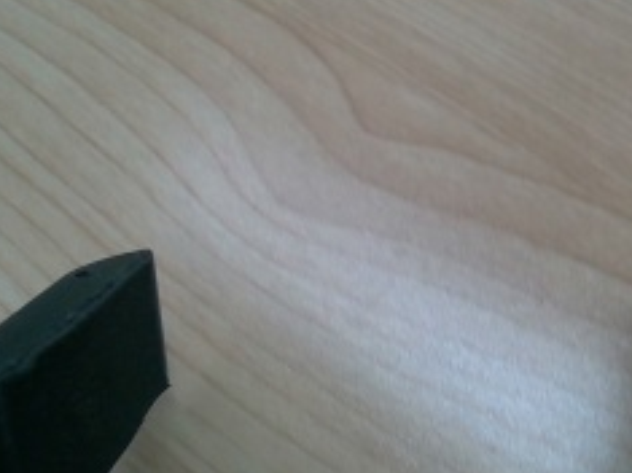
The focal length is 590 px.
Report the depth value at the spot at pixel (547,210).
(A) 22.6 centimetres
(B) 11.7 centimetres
B
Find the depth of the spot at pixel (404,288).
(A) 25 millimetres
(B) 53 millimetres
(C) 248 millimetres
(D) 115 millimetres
D
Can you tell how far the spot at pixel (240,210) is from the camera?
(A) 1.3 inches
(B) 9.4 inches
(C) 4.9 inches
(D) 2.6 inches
C
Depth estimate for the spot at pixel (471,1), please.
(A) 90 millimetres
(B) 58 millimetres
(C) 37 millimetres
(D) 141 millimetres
D
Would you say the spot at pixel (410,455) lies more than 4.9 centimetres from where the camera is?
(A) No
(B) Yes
B
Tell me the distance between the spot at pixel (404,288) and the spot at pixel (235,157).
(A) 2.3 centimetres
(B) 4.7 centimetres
B
